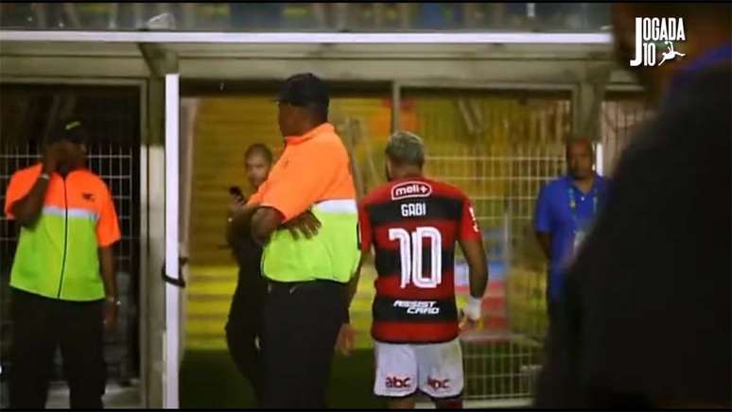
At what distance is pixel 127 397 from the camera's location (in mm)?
13984

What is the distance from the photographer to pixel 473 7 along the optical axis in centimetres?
1280

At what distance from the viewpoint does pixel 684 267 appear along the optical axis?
256 cm

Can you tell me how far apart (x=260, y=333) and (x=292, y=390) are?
1.99 meters

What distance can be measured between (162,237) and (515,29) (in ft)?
7.53

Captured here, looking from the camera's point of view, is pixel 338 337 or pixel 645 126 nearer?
pixel 645 126

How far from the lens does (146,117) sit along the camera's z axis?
1368cm

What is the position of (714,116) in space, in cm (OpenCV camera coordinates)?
(35, -9, 261)

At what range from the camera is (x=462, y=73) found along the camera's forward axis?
1394 cm

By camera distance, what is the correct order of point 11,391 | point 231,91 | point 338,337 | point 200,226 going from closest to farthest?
point 338,337 < point 11,391 < point 231,91 < point 200,226

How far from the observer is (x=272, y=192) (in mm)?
9602

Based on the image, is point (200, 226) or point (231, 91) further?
point (200, 226)

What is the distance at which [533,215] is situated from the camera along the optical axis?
14.0m

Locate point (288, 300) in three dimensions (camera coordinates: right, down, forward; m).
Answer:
(-0.29, 0.35, 9.53)

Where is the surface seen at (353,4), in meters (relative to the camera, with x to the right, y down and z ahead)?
(-0.06, -0.99, 12.65)

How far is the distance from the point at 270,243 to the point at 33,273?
7.54 ft

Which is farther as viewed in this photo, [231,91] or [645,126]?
[231,91]

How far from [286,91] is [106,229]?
2185 mm

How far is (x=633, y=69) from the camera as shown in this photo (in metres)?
3.21

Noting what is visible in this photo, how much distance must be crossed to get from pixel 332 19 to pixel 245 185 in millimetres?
2048

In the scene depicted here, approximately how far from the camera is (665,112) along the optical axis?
2.70 m

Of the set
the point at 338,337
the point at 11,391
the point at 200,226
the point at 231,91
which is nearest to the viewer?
the point at 338,337

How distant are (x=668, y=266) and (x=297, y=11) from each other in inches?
396
